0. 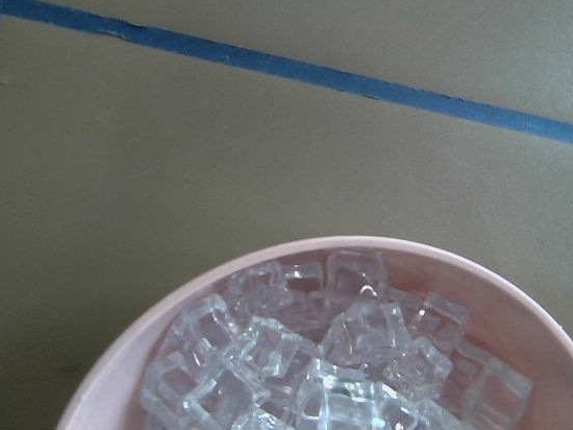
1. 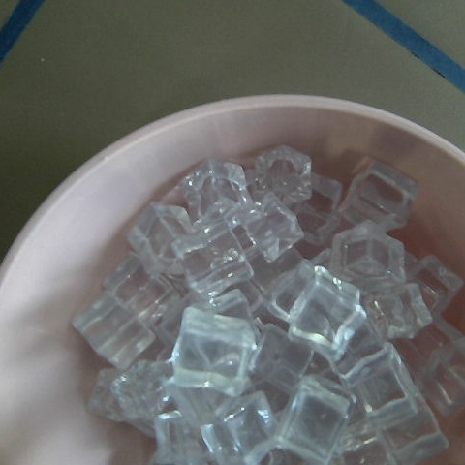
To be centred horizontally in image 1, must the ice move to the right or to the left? Left.
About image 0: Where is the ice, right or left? Right.
